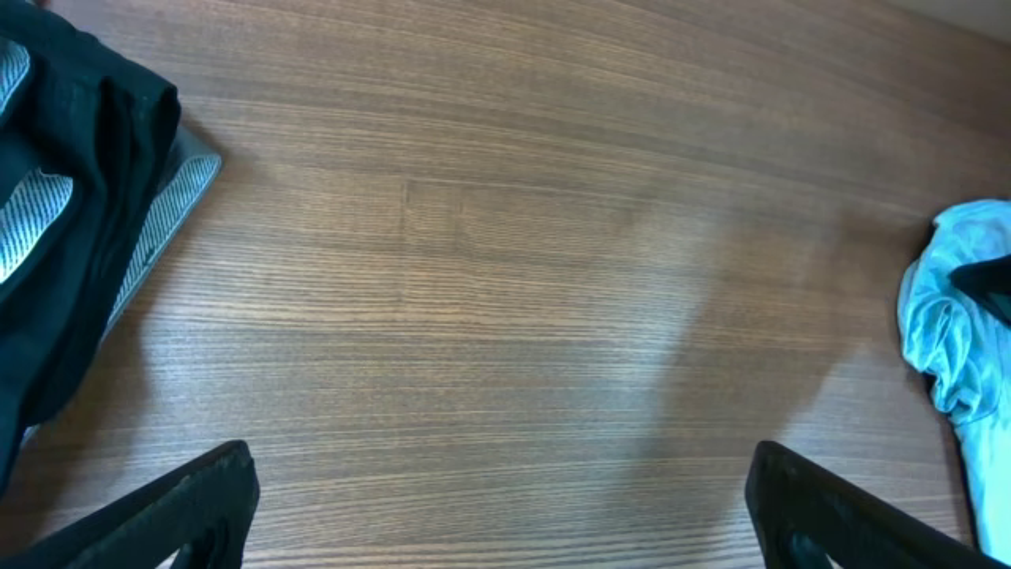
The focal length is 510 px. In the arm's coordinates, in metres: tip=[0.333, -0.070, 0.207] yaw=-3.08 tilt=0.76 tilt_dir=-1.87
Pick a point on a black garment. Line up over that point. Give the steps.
Black garment: at (92, 117)
Going straight down, the gripper lands at: (384, 428)
Offset right in the image ≈ -0.134 m
Offset up in the image ≈ 0.127 m
Image right, in the arm's axes = (cos(yaw), sin(yaw)) = (cos(-3.08), sin(-3.08)) = (-0.998, -0.062)
Image up, in the arm's axes = (-sin(yaw), cos(yaw)) = (0.062, -0.998)
Move = offset right × image right + offset up × image up = -0.134 × (-0.998, -0.062) + 0.127 × (0.062, -0.998) = (0.142, -0.118) m
Target = tip + move = (0.333, -0.070) + (0.142, -0.118) = (0.475, -0.188) m
Distance to move = √(0.142² + (-0.118)²) = 0.185 m
Lined up before the move (within 0.02 m)? 0.185 ≥ 0.02, so no
